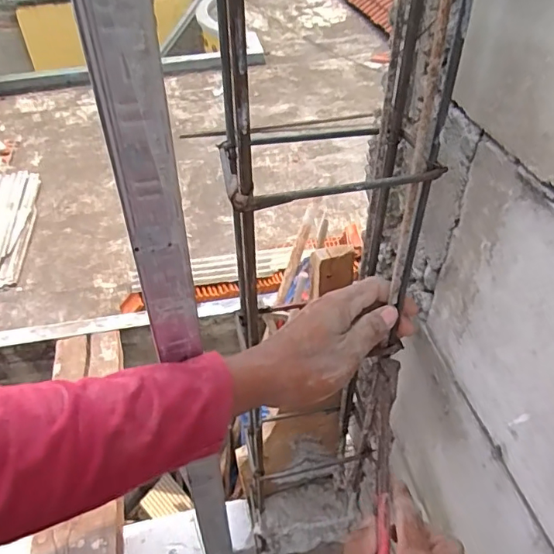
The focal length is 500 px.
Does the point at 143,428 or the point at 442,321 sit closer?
the point at 143,428

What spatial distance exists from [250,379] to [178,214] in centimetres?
15.2

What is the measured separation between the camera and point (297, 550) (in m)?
0.821

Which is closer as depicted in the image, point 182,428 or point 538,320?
point 538,320

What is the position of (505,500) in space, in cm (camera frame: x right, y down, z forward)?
(16.6, 16.0, 39.1)

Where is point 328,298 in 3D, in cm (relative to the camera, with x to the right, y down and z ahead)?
(4.3, 1.6, 42.9)

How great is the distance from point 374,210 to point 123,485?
0.290 m

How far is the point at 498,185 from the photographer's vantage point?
0.315 meters

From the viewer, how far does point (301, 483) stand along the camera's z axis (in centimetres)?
87.4

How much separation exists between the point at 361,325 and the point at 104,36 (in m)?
0.299

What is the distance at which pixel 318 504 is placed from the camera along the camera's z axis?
85.3 cm

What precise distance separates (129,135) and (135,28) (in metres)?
0.055

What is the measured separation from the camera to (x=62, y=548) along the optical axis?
0.740 meters

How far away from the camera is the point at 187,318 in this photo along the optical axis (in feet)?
1.220

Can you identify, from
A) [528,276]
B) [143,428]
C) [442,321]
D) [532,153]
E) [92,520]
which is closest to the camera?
[532,153]

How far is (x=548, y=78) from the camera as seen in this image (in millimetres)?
254

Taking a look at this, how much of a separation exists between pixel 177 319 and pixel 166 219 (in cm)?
9.4

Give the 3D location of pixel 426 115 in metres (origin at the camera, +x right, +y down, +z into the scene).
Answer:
(0.095, -0.105, 0.316)

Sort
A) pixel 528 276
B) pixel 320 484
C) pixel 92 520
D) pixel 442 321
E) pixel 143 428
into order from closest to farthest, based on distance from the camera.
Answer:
pixel 528 276 → pixel 143 428 → pixel 442 321 → pixel 92 520 → pixel 320 484

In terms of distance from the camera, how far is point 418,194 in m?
0.362

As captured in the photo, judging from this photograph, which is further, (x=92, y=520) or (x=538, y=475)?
(x=92, y=520)

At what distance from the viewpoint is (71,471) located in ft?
1.051

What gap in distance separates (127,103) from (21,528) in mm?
263
